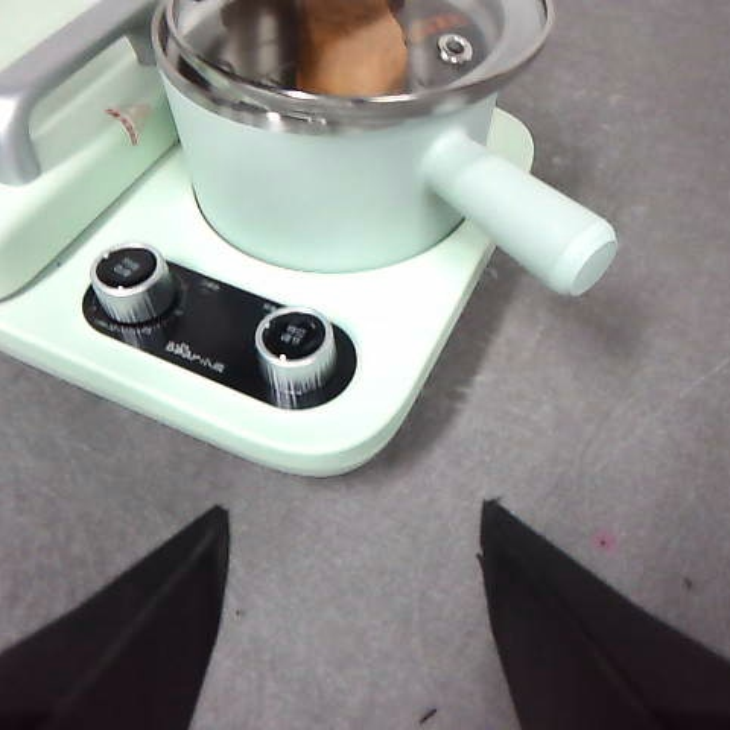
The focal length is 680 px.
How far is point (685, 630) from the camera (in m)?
0.283
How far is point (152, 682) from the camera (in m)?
0.088
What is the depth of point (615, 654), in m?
0.075
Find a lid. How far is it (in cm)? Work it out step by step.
Location: (327, 61)
Edges: (160, 63), (523, 63)
Size in the image = 523 − 160 = 363 px
Physical size ≈ 14.8 cm
Depth = focal length × physical size ÷ size in the image = 680 × 14.8 ÷ 363 = 27.7 cm
